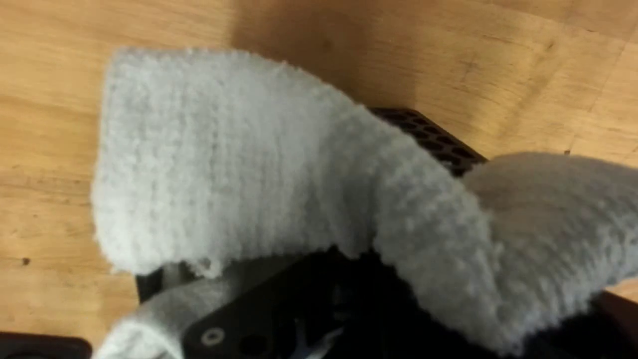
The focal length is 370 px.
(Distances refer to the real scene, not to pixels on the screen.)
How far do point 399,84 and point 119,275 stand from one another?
0.242 meters

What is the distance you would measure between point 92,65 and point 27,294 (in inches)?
7.21

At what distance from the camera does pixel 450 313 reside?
8.7 cm

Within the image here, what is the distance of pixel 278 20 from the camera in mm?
211

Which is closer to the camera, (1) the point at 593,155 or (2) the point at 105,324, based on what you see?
(1) the point at 593,155

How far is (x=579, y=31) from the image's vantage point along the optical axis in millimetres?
230

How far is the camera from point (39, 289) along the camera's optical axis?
0.885 feet

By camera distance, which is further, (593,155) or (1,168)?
(593,155)

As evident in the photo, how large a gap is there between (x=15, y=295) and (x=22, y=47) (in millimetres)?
182

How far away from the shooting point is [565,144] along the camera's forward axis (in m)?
0.262

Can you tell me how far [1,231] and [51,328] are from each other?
8.9cm

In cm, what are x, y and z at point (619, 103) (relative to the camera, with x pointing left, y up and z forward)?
(-20.6, 5.4, 25.3)

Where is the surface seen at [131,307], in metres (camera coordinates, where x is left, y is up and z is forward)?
(0.147, -0.098, 0.284)

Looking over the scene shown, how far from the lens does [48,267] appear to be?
263mm

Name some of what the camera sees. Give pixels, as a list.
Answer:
- towel (214, 150)
- box (433, 137)

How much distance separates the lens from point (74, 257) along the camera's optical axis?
0.859 feet

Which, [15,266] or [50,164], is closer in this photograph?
[50,164]

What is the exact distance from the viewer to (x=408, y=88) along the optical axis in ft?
0.769
